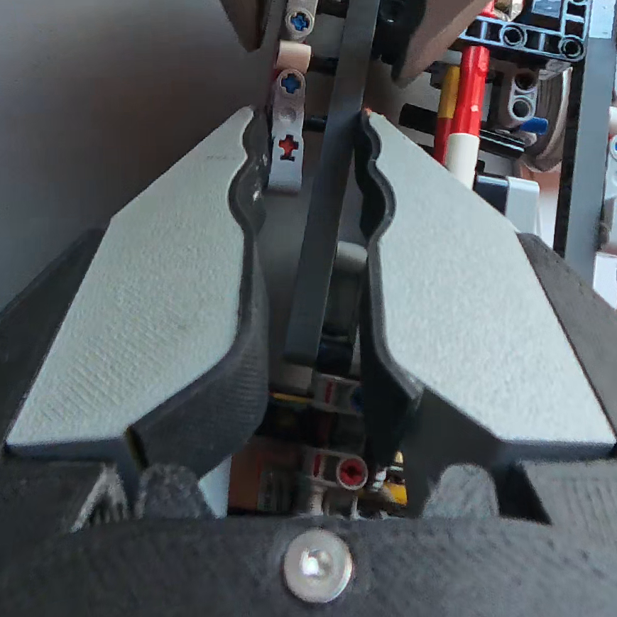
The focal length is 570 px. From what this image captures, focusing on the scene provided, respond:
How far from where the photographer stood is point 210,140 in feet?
0.370

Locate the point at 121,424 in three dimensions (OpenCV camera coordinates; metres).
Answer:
(-0.021, 0.012, 0.070)

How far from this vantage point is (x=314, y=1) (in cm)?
13.0

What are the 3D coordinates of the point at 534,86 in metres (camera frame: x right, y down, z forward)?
(0.062, -0.061, 0.145)

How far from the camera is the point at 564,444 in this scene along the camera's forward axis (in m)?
0.069

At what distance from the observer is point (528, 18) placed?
5.37 inches

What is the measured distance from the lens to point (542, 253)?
91mm

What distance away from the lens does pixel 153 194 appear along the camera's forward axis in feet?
0.332

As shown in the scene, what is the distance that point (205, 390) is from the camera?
0.073 meters

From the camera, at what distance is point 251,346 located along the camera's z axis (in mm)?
79

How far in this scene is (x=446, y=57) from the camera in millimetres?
142
